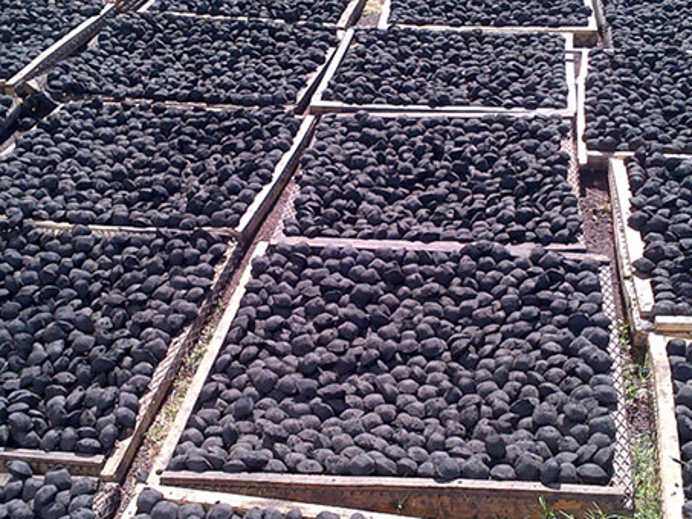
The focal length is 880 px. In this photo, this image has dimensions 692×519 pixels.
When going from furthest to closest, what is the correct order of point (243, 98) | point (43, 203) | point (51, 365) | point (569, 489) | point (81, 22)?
1. point (81, 22)
2. point (243, 98)
3. point (43, 203)
4. point (51, 365)
5. point (569, 489)

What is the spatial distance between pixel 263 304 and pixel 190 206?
3.45 feet

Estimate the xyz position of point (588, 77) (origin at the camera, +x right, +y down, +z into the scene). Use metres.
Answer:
(1.71, -1.29, 6.25)

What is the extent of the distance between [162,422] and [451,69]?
3.70 metres

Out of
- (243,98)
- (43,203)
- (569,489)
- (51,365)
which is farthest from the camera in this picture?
(243,98)

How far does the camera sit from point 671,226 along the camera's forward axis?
4615 mm

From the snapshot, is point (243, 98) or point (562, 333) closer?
point (562, 333)

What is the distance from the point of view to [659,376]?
3750 mm

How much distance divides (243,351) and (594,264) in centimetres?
181

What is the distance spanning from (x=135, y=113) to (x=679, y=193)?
3.55 meters

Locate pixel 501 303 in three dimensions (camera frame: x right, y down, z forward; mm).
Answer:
(740, 207, 4188)

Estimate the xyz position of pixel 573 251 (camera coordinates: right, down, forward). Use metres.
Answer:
(1.17, -0.04, 4.55)

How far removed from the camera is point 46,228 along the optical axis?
16.1 ft

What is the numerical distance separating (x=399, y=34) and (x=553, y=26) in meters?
1.26

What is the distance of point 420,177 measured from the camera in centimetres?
527

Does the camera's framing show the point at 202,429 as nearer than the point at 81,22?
Yes

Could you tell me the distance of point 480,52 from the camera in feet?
22.2

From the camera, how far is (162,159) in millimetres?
5475

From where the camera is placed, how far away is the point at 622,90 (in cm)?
605

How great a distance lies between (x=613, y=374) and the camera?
3756 mm

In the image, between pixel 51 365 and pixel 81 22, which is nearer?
pixel 51 365

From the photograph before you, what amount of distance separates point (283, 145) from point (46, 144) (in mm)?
1554

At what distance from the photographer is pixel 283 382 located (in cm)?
377
